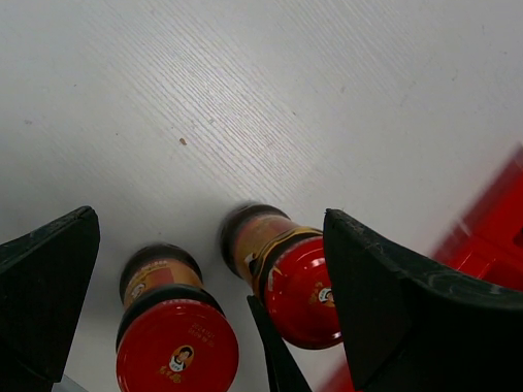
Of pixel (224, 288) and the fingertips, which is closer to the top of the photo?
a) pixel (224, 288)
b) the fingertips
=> b)
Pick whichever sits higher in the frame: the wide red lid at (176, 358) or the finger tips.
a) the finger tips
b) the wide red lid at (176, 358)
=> a)
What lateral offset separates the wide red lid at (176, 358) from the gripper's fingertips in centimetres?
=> 1.9 cm to the left
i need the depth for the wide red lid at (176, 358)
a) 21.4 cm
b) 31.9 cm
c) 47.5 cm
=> a)
